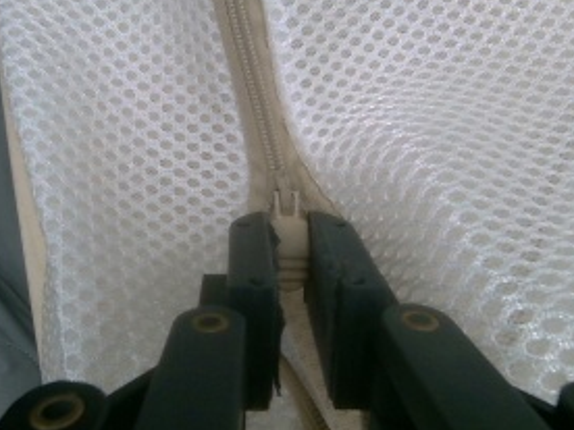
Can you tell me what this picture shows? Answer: Two dark gripper fingers are holding the pull tab of a beige zipper on white mesh fabric.
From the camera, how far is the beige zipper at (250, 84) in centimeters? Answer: Around 10.2 centimeters.
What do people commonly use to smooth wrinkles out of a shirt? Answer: An iron
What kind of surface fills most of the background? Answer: It is a white mesh fabric with many small holes.
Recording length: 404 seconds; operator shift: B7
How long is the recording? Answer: The recording is 404 seconds long.
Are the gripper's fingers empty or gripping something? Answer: Gripping something
